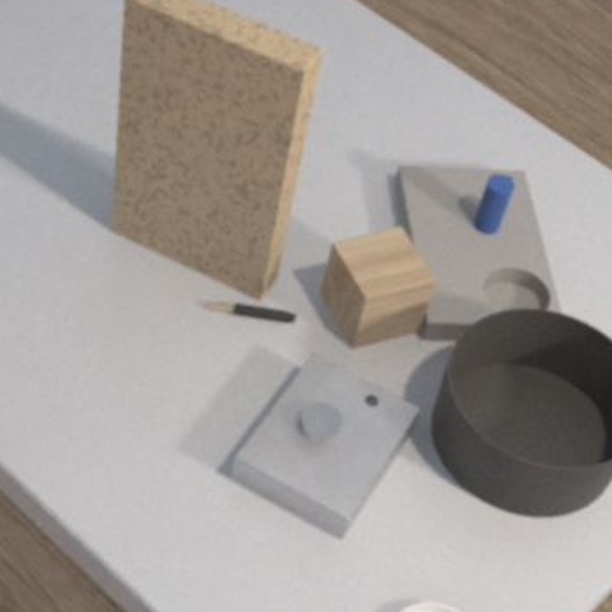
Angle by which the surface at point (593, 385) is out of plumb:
3 degrees
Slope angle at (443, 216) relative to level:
0 degrees
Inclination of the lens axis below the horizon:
48 degrees
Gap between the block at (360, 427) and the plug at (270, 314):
0.04 m
